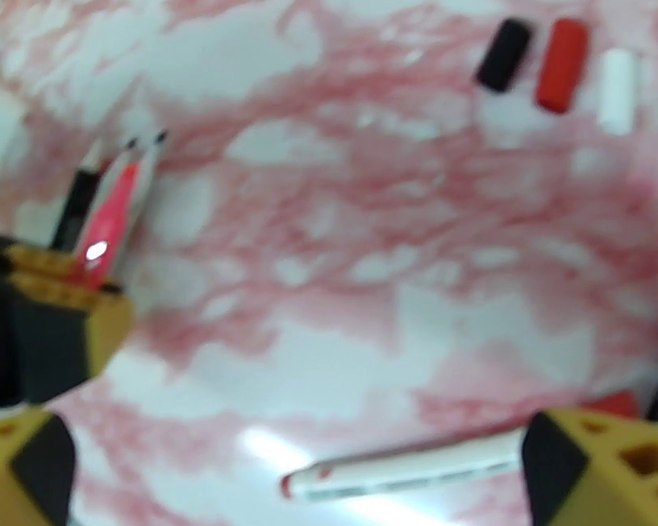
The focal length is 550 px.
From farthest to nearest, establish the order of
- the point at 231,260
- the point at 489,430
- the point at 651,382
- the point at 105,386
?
the point at 105,386 > the point at 231,260 > the point at 489,430 > the point at 651,382

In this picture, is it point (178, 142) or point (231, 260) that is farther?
point (178, 142)

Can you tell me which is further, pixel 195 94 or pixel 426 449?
pixel 195 94

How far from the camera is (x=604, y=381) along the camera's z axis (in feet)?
0.57

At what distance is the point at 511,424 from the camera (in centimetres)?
18.9

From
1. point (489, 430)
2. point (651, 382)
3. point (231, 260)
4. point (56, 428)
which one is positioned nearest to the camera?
point (56, 428)

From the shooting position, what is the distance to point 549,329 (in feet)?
0.62

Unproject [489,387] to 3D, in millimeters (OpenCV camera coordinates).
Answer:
(61, 49, 195)

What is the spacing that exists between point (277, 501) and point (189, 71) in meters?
0.24

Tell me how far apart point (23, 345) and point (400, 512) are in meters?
0.17

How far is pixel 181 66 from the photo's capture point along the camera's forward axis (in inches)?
11.87

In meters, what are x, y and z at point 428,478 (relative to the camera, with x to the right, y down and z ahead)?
(0.037, 0.081, 0.186)

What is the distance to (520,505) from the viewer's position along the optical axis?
18.1 centimetres

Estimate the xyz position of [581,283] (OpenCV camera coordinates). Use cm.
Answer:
(9.4, 1.0, 18.5)

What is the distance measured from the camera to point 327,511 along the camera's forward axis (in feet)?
0.71

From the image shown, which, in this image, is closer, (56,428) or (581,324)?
(56,428)

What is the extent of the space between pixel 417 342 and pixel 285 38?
0.17m

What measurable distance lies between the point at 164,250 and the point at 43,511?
0.21 metres

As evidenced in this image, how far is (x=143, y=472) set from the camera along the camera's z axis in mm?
266

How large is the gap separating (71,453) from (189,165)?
0.692 ft

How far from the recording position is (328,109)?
0.813 feet

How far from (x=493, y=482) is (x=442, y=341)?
0.06 meters

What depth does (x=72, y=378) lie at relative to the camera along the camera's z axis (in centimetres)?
21.1
